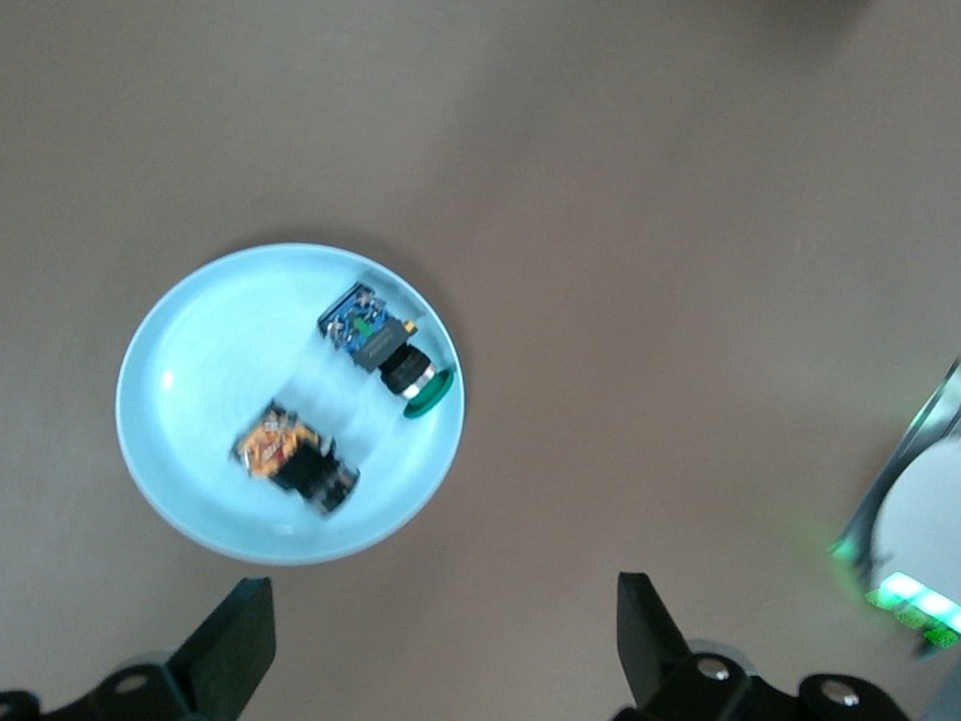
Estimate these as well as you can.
need to line the fingers up with the light blue plate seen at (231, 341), which way, left or right?
Answer:
left
What is the vertical displacement of the light blue plate from the gripper axis in the gripper's frame? No need to be exact.
Answer:
6 centimeters up
How far ahead of your fingertips is the light blue plate, counting only the way the gripper faces? No need to be exact.
Answer:
16 centimeters
